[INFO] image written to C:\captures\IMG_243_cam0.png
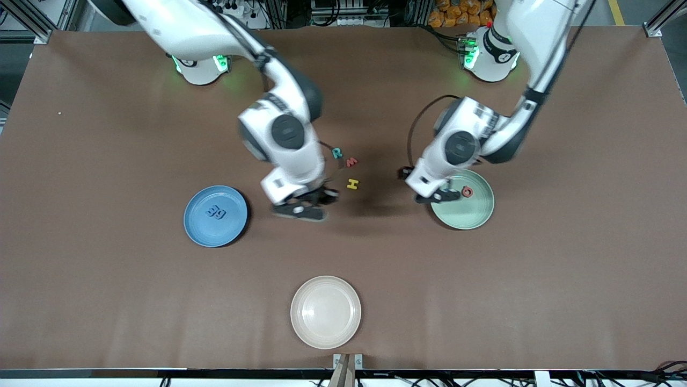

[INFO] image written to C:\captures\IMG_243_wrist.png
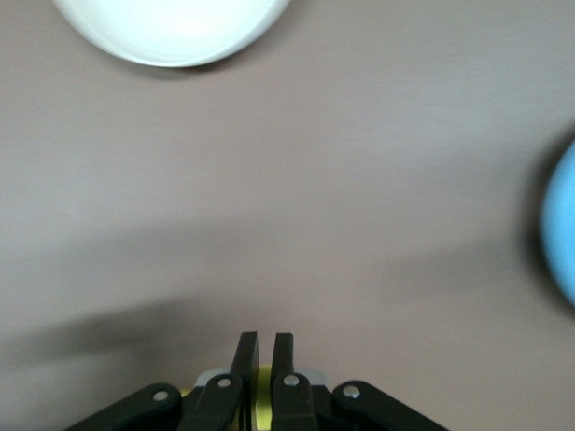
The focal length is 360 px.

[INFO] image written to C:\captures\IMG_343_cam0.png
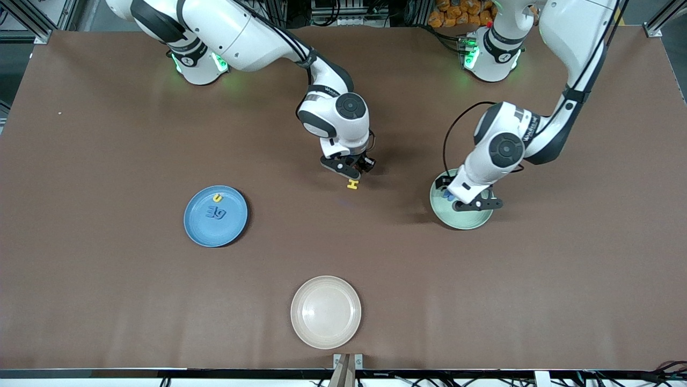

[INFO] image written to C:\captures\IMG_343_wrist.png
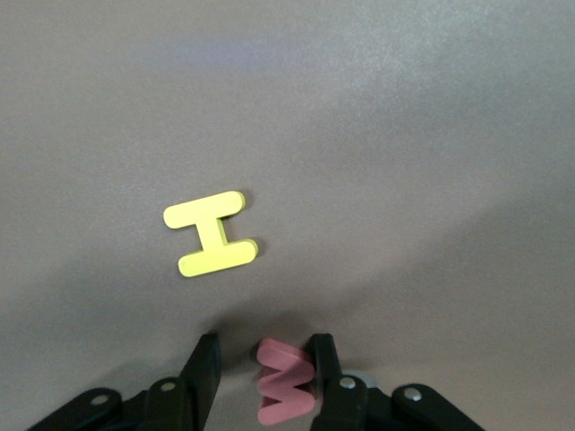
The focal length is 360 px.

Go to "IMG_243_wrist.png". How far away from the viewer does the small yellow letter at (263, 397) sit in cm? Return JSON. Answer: {"value_cm": 13.2}
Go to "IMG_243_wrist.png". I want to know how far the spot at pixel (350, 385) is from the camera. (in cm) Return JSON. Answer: {"value_cm": 11.0}
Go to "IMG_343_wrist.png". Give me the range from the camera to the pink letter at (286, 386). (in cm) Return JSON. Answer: {"value_cm": 15.0}
